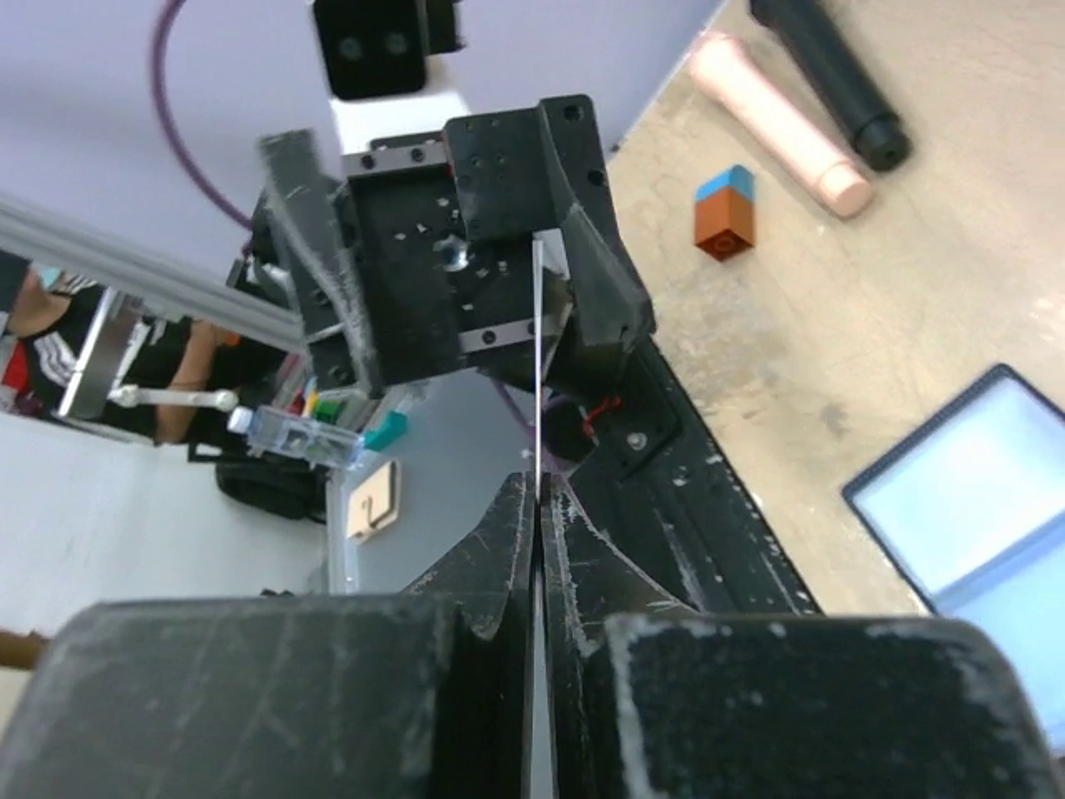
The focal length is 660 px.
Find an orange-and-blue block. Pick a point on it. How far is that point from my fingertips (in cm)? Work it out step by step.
Where the fingertips would meet: pixel (539, 488), depth ≈ 14.9 cm
Orange-and-blue block: pixel (726, 198), depth ≈ 46.8 cm
Forward = object depth - fingertip depth = 46.8 - 14.9 = 31.9 cm
Right of the fingertips ≈ 13.1 cm
Down from the fingertips ≈ -16.9 cm
Straight-line distance = sqrt(forward^2 + right^2 + down^2) = sqrt(31.9^2 + 13.1^2 + (-16.9)^2) = 38.4 cm
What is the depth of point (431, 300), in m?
0.26
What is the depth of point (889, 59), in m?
0.43
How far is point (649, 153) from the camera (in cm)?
61.7
